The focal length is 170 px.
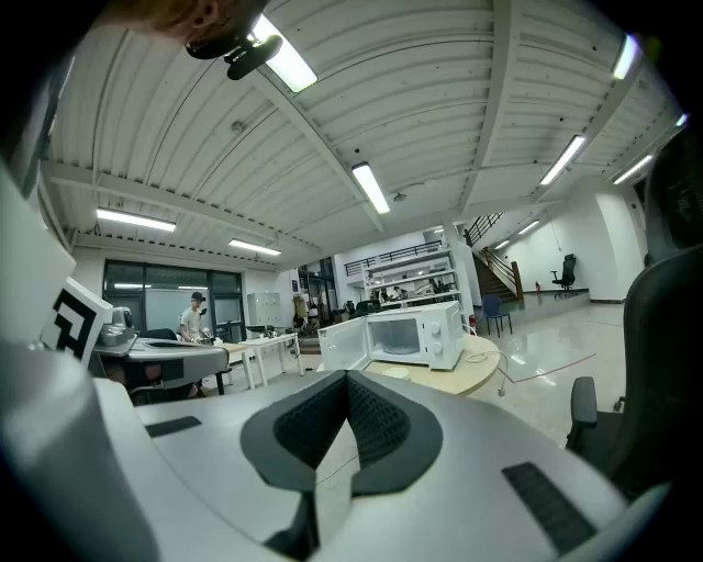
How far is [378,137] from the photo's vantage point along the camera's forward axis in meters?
1.56

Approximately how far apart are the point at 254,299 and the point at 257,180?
3.16m

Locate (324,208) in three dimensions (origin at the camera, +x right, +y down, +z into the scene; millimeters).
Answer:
(-446, -1429, 2808)

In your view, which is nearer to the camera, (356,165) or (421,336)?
(421,336)

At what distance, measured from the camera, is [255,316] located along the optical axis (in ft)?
13.40

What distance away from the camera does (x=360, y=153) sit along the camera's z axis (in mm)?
1776

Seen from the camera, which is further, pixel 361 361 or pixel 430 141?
pixel 430 141

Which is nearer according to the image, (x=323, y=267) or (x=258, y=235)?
(x=258, y=235)

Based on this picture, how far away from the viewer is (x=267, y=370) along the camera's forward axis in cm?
312.4

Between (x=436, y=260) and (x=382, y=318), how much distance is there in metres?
3.37

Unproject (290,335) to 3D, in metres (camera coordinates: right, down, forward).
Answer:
(-0.980, 0.804, 2.631)

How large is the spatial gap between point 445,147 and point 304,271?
15.594 ft

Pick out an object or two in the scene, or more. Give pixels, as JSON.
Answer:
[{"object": "dark glass wall", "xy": [166, 291]}, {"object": "staircase", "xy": [489, 257]}]

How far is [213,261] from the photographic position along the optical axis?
3.50 m

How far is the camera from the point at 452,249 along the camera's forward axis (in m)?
3.09

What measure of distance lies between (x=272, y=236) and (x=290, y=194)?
1173mm

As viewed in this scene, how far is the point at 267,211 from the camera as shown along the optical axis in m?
2.55

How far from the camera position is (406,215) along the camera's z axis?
352.2cm
